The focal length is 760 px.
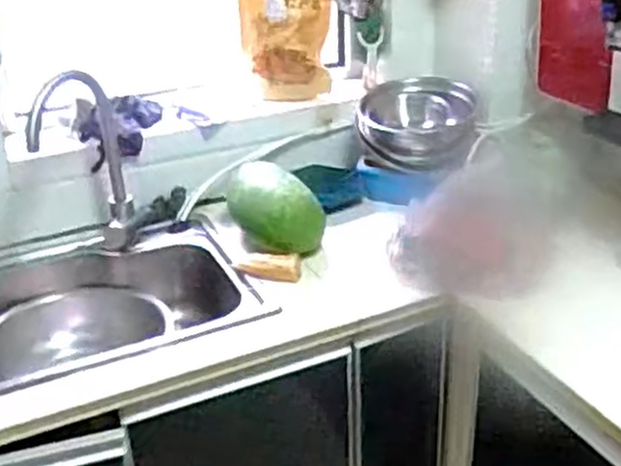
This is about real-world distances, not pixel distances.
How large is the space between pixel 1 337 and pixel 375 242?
2.355 feet

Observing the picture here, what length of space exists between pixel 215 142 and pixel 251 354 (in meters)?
0.549

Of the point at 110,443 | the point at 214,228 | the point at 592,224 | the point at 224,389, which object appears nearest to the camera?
the point at 110,443

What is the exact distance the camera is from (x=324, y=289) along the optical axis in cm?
135.3

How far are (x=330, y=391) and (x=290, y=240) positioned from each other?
0.363 metres

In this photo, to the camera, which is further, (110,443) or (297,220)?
(297,220)

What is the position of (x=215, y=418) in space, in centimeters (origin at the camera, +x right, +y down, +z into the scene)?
(-18.9, 36.7, 152.8)

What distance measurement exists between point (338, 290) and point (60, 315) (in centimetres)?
53.6

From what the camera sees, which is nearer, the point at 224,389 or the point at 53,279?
the point at 224,389

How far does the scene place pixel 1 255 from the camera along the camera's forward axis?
1.560m

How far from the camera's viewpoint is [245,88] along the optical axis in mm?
1765

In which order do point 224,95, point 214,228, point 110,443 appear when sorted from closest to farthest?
point 110,443, point 214,228, point 224,95

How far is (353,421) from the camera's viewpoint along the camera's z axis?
134.4 centimetres

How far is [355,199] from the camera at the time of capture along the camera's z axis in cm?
165.8

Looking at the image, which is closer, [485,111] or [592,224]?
[592,224]

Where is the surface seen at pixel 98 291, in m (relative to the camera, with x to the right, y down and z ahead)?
(-0.416, 0.114, 1.506)

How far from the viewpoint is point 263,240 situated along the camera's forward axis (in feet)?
4.719

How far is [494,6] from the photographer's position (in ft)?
5.089

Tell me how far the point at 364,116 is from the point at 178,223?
450 mm

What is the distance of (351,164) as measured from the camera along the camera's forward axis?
1.656 m

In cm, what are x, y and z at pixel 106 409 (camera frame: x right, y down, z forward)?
(-30.4, 26.3, 114.6)

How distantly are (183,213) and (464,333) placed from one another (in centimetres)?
62.3

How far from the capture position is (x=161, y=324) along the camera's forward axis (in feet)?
4.743
